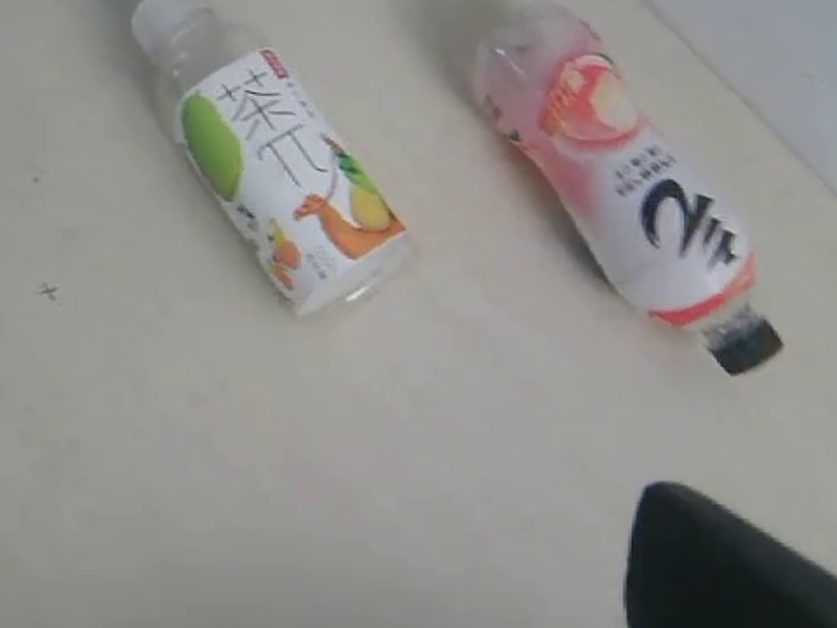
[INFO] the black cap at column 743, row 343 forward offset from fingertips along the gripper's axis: 29 cm
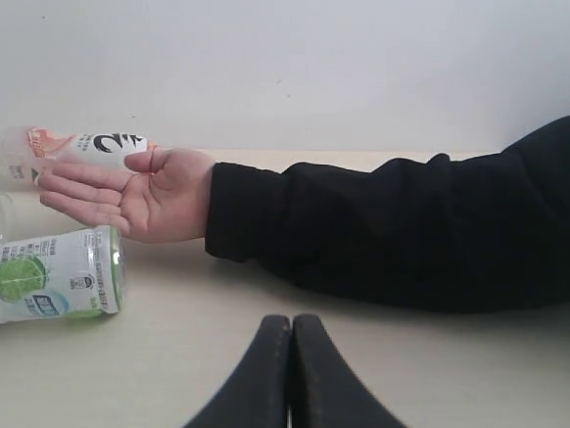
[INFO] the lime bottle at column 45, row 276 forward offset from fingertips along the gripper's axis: 21 cm
